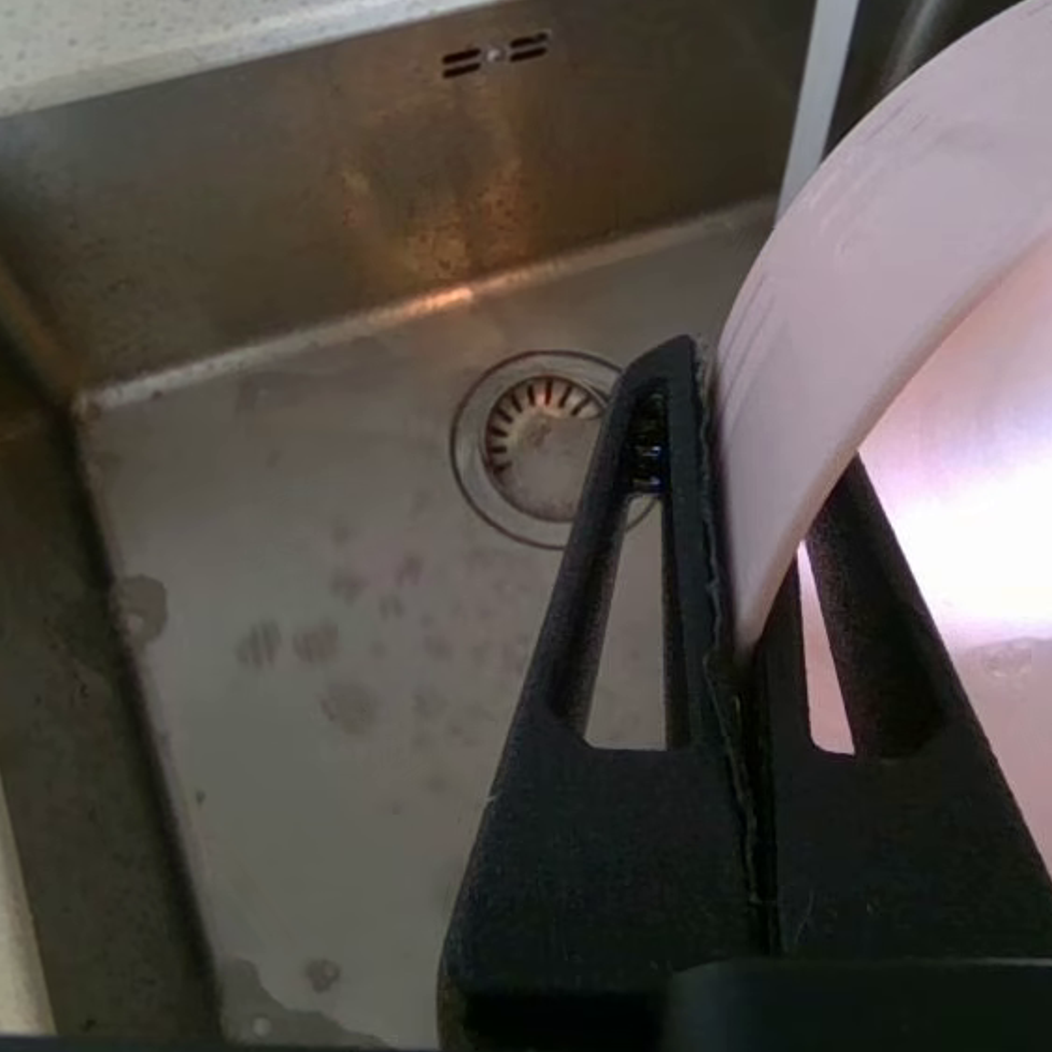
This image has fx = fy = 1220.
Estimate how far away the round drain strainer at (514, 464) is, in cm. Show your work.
Physical span ≈ 9.6 cm
Edges: (495, 527), (549, 352)
Span in pixels = √((549 − 495)² + (527 − 352)²) = 183 px
Depth = focal length × physical span ÷ span in pixels = 1220 × 9.6 ÷ 183 = 64.0 cm
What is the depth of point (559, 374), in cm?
62.6
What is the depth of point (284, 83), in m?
0.468
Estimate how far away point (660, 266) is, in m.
0.661
